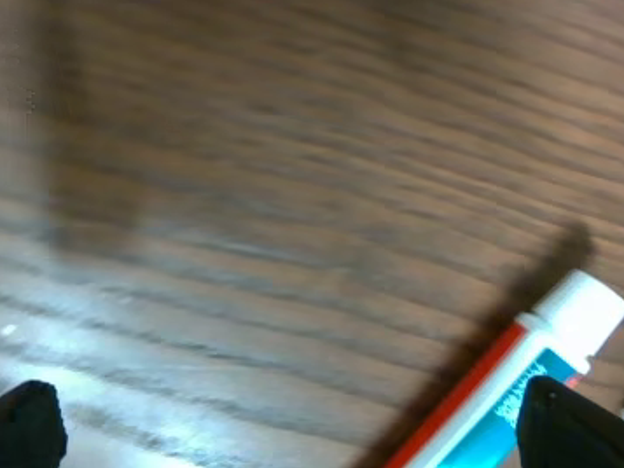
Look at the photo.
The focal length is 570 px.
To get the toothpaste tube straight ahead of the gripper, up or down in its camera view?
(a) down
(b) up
a
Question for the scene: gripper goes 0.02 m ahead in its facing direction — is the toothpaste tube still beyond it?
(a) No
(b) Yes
b
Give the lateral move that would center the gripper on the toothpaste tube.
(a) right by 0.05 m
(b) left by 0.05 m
a
